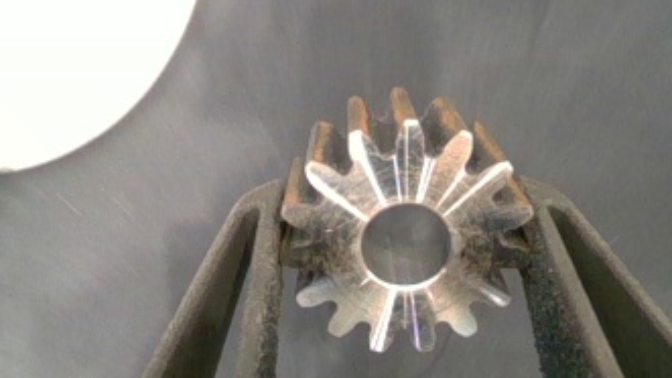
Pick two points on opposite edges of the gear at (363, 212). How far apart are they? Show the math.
Real size: about 3.5 cm
Edges: (286, 191), (493, 248)
Size in the image = sqrt((493 - 286)^2 + (248 - 191)^2) = 215 px
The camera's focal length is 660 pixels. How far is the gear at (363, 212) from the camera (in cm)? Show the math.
Distance from the camera = focal length * real size / size in the image = 660 * 3.5 / 215 = 10.7 cm
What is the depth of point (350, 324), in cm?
11.6
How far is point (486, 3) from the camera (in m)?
0.157
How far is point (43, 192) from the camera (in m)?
0.174
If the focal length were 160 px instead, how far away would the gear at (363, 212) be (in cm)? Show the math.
Distance from the camera = focal length * real size / size in the image = 160 * 3.5 / 215 = 2.6 cm
